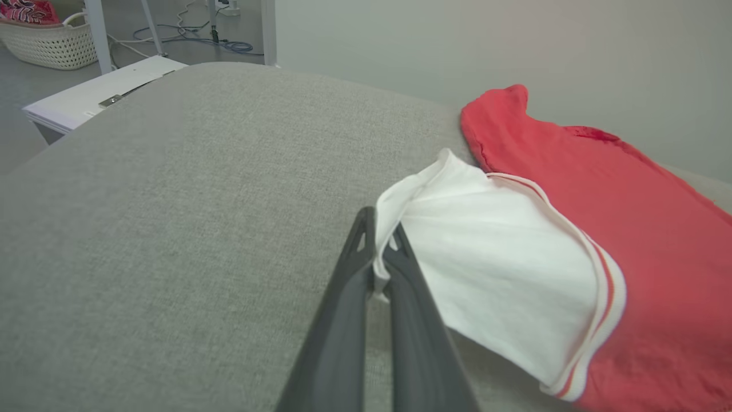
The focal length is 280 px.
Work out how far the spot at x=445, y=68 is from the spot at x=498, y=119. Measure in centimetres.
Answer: Close to 28.8 cm.
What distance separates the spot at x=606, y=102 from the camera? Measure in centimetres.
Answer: The depth is 54.7 cm.
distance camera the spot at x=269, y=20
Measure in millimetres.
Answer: About 563 mm from the camera.
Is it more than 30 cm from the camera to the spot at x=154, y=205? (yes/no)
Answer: no
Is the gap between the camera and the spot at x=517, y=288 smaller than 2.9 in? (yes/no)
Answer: no
